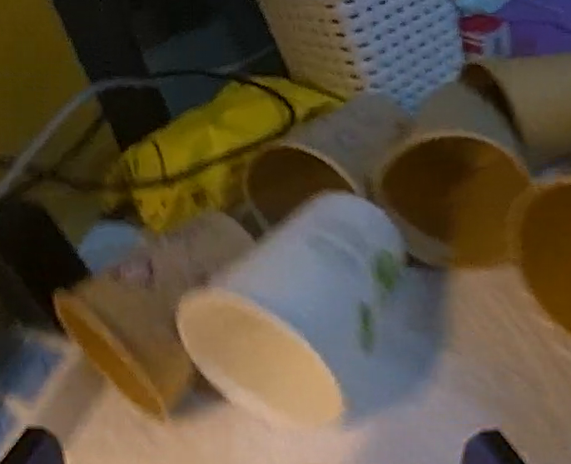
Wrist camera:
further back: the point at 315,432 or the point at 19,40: the point at 19,40
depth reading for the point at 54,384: 0.227 m
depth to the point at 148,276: 0.208 m
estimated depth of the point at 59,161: 0.273 m
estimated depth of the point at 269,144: 0.237 m
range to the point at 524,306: 0.207 m
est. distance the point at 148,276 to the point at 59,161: 0.115 m
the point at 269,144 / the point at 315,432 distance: 0.131 m
